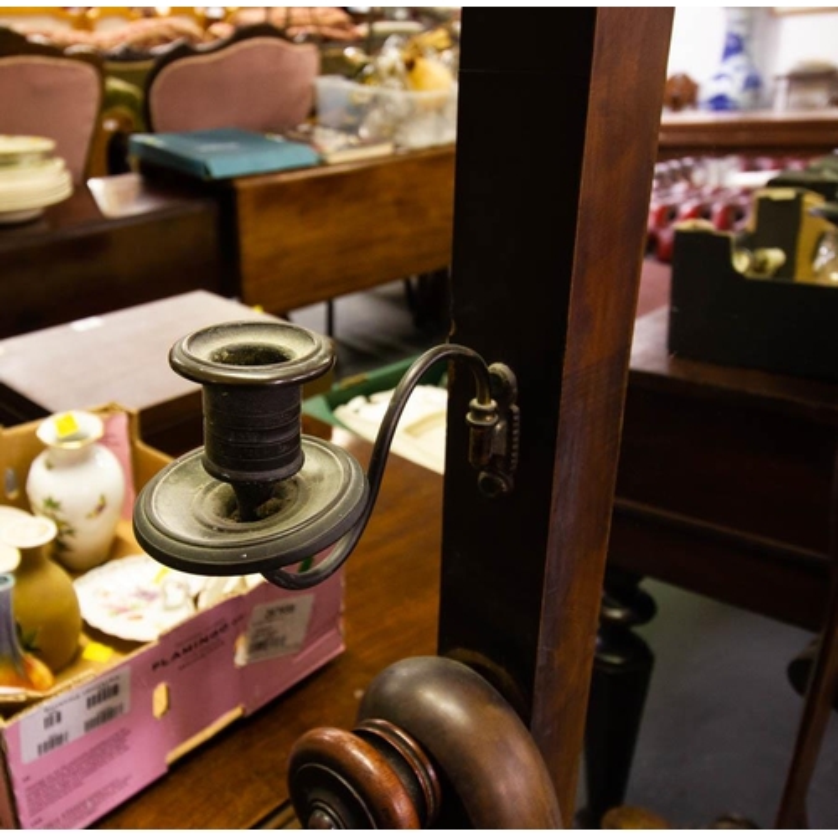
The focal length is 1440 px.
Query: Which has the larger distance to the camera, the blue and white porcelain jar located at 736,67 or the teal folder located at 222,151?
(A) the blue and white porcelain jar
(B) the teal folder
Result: A
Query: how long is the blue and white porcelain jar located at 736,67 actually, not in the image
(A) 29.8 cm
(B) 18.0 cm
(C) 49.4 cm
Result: A
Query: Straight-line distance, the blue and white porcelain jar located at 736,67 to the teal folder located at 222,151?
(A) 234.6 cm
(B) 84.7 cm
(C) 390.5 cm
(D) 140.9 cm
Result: A
